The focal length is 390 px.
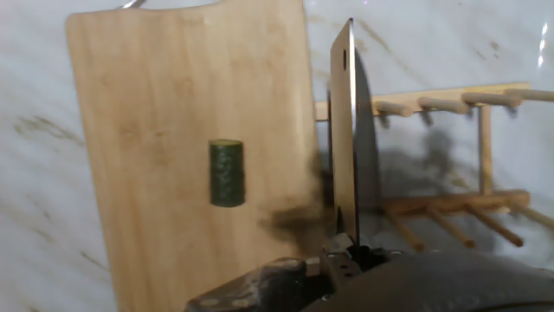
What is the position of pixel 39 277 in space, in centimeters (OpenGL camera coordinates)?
(-27.4, -13.4, -44.3)

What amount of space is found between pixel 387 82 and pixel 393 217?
0.454ft

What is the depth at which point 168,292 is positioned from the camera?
42.7 centimetres

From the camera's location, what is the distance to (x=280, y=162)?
1.317ft

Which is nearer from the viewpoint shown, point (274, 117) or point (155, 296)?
point (274, 117)

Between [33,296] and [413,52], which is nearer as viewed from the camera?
[413,52]

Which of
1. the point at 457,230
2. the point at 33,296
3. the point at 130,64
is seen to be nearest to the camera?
the point at 457,230

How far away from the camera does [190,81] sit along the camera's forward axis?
1.279 ft

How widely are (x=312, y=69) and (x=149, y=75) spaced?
16.3 cm

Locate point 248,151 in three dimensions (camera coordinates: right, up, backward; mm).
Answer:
(-35, 8, -400)

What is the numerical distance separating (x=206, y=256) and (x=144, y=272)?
0.226ft

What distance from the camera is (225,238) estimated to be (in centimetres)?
41.6

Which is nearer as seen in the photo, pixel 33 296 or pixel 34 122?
pixel 34 122

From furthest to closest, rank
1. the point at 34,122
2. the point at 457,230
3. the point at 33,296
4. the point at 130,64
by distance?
the point at 33,296 > the point at 34,122 > the point at 130,64 > the point at 457,230

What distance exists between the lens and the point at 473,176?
421 millimetres

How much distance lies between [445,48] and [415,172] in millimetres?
130

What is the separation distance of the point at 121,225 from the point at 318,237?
20.8 cm

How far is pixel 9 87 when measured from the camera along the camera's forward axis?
411 mm

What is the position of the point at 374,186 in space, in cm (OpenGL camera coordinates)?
(9.3, -2.8, -39.6)

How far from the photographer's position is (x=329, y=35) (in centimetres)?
39.8

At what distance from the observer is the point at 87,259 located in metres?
0.439

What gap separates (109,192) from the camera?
409mm

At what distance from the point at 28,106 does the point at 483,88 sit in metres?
0.468
